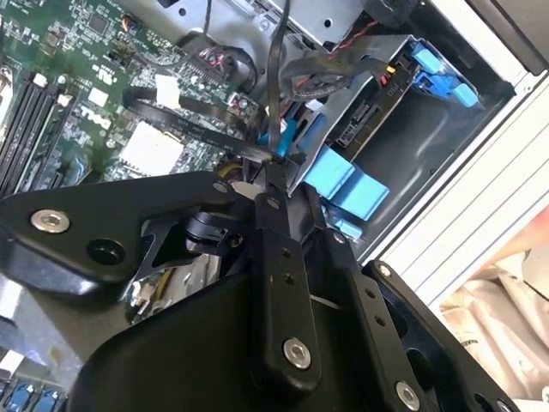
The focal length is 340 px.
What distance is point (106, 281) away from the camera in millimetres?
63

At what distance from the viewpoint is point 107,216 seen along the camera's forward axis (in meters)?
0.075

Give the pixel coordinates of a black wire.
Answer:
(198, 129)

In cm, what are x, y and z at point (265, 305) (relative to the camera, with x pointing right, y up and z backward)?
(-0.2, -2.1, -7.1)

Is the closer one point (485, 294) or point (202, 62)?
point (202, 62)

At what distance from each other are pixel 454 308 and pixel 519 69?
0.622 m

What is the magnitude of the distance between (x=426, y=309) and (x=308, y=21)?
0.191 metres

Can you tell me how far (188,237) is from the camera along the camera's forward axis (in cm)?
10.5

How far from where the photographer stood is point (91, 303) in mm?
65

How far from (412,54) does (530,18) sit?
55mm

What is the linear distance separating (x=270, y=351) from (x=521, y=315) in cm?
83.0

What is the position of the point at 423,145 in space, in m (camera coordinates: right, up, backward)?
(0.104, 0.042, -0.236)

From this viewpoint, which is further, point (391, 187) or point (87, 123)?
point (87, 123)

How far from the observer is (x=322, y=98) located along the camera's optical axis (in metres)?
0.234

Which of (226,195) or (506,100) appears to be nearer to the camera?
(226,195)

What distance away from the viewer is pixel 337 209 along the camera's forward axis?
22.5 cm

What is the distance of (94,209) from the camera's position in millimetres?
75

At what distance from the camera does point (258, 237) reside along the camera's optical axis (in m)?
0.095
